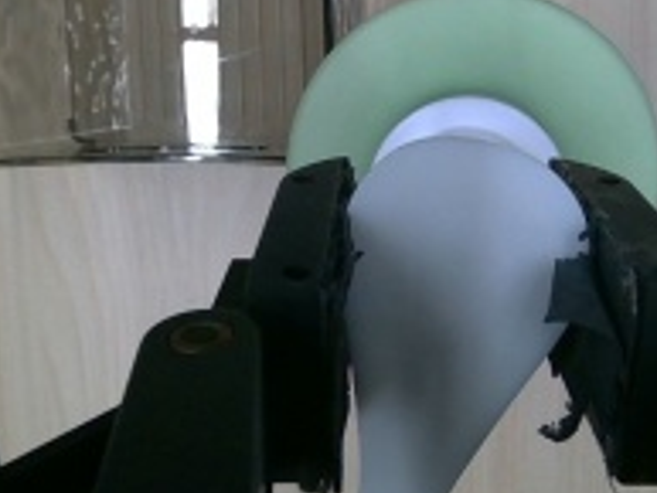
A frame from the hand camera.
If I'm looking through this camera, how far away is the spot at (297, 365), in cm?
approx. 8.1 centimeters
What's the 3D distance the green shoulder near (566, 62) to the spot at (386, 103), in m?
approx. 0.039 meters
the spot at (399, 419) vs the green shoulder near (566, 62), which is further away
the green shoulder near (566, 62)
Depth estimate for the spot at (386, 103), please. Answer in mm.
approx. 161 millimeters
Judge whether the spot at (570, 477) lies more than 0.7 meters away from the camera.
no
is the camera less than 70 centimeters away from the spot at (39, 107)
yes
